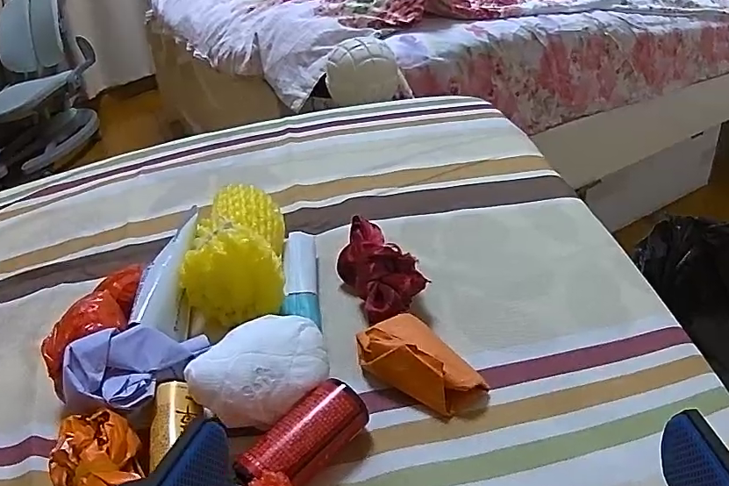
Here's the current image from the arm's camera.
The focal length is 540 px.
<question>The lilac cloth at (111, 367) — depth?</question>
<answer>Looks like 18.8 cm.</answer>
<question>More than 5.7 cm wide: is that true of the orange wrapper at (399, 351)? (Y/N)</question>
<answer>N.</answer>
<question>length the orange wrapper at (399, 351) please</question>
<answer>I make the orange wrapper at (399, 351) about 5.0 cm.</answer>
